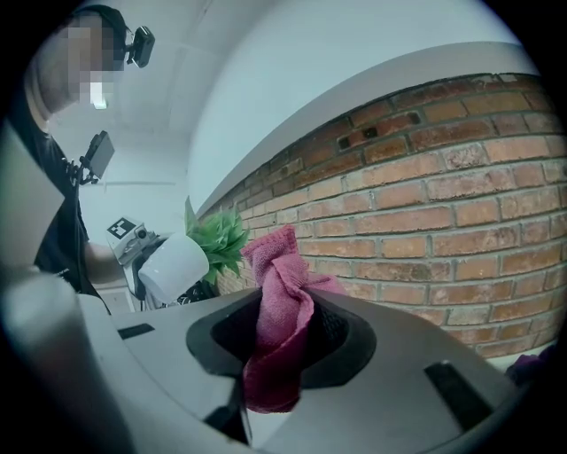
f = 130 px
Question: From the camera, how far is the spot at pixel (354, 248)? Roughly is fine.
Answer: Roughly 34 centimetres.

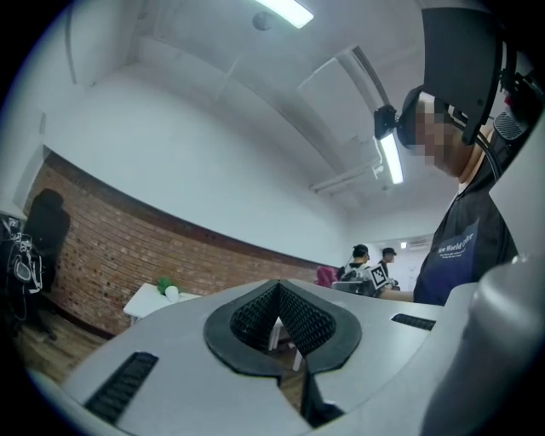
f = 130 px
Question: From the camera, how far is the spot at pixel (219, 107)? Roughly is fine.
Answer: Roughly 146 centimetres.

